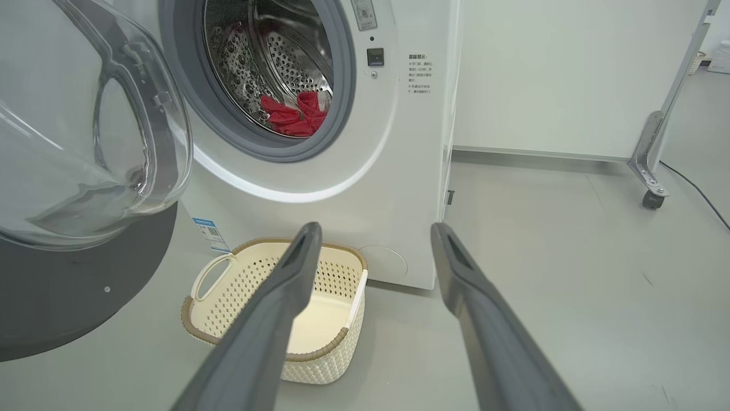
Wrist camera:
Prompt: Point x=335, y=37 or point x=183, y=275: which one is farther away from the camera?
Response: Point x=183, y=275

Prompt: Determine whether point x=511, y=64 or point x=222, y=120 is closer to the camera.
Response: Point x=222, y=120

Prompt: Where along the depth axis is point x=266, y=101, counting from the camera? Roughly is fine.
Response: Around 56 centimeters

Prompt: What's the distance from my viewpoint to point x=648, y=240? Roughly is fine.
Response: Around 69 centimeters

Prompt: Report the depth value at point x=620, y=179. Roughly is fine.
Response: Around 91 centimeters

